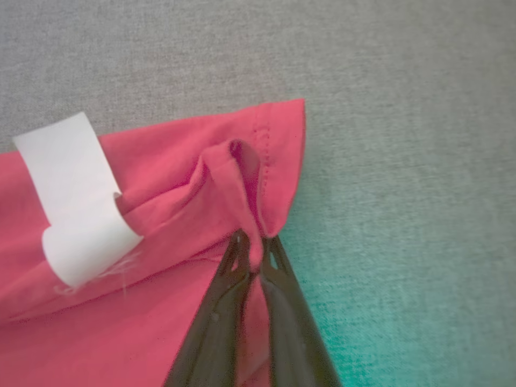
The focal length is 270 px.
Quick check: width of the white label near (72, 199)? Around 0.027 m
From this vantage point, how far off is the white label near (72, 199)? Around 0.091 m
